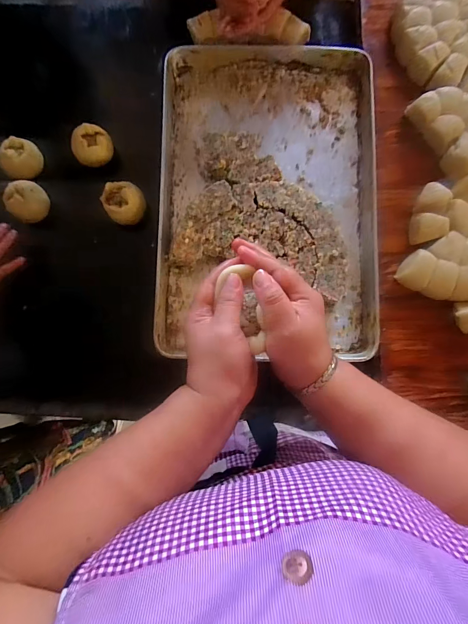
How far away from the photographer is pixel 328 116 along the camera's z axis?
68.9cm

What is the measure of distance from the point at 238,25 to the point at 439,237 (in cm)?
46.9

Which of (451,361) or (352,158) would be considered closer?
(451,361)

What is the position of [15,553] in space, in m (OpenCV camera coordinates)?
(-0.157, 0.174, 0.242)

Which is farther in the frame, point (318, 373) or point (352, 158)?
point (352, 158)

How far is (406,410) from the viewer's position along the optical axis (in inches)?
12.21

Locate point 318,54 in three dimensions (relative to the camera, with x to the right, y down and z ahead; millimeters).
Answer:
(168, -513, 667)

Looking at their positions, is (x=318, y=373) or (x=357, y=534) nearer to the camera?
(x=357, y=534)

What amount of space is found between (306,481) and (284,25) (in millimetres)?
820

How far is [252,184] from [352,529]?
567 mm

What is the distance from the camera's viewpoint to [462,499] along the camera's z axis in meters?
0.269

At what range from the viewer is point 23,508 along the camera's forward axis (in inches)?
10.36

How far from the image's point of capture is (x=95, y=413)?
26.04 inches

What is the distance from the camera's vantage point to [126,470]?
0.880 feet

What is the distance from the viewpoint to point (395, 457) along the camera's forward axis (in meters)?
0.290

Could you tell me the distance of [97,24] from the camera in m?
0.736

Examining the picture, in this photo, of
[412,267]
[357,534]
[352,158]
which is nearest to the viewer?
[357,534]

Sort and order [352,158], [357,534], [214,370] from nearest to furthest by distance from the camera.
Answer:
[357,534]
[214,370]
[352,158]

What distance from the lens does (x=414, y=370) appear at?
1.967ft

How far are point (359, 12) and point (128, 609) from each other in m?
0.982

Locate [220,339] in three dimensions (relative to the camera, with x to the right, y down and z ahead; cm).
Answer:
(-1.2, 2.4, 29.4)

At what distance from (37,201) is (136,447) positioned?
55.9 centimetres

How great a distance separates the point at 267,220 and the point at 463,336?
41.5cm
